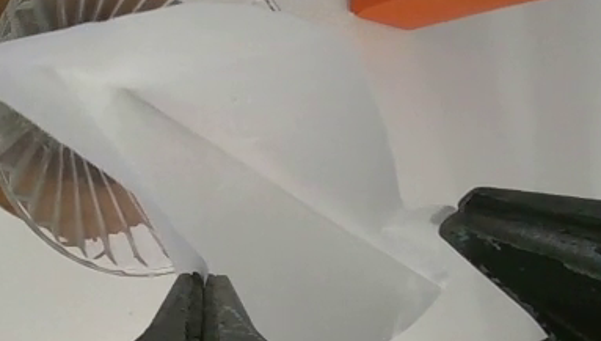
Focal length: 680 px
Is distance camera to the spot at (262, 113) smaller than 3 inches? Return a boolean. False
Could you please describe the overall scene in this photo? A thin, folded piece of white paper that looks like a filter fills much of the view, partly covering a clear, ribbed round vessel on the left. Part of a bright orange object shows at the top, and the surface underneath is pale.
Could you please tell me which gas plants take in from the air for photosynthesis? Plants take in carbon dioxide for photosynthesis.
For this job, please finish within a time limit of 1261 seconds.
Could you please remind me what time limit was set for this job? The time limit is 1261 seconds.
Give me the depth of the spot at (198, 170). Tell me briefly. Looks like 6.3 inches.
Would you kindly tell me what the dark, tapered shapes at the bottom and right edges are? They appear to be the fingers of the gripper.
